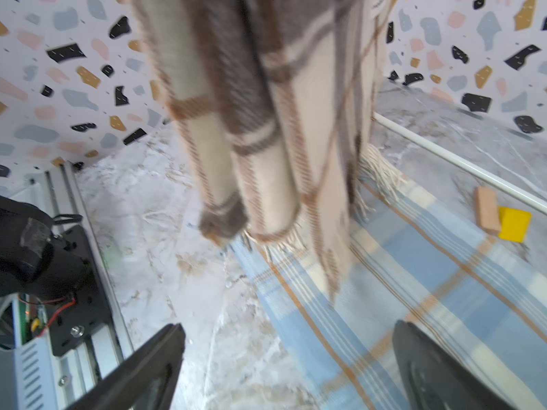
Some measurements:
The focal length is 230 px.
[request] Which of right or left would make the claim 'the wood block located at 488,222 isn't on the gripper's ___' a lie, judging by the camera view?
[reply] right
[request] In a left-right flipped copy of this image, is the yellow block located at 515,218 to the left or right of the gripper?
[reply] left
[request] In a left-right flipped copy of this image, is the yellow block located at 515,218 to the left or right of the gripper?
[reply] left
